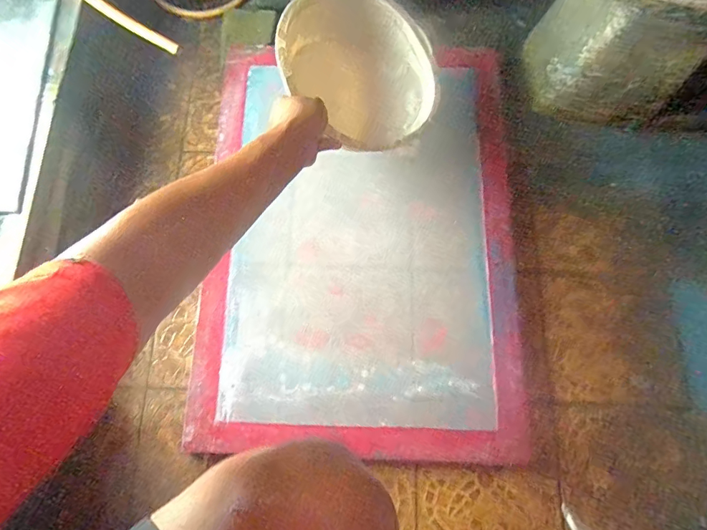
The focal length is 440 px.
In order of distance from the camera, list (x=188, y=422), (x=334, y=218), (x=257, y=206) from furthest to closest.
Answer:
1. (x=334, y=218)
2. (x=188, y=422)
3. (x=257, y=206)

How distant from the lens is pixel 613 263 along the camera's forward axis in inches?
29.03

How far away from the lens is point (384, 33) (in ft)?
2.06

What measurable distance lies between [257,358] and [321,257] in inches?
7.21

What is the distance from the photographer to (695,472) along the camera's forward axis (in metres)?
0.64

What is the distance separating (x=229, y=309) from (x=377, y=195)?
304mm

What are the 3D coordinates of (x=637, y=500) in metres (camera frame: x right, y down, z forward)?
(0.389, 0.325, 0.635)

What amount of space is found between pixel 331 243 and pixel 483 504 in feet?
1.41

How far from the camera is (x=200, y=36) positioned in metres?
0.83

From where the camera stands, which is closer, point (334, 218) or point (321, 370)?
point (321, 370)

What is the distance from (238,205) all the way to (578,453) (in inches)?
23.17

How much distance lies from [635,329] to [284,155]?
23.74 inches

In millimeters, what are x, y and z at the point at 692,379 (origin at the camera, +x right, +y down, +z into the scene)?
(492, 167, 679)

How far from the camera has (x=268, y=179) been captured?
16.56 inches

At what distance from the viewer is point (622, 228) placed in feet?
2.50

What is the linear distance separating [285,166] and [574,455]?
1.865ft

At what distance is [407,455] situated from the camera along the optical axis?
0.61m

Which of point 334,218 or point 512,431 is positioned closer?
point 512,431

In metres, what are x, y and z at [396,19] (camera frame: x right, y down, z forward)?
(0.059, -0.348, 0.625)

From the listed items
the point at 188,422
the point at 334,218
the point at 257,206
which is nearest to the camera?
the point at 257,206

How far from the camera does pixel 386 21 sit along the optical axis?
0.62 meters

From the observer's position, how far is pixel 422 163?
747 millimetres
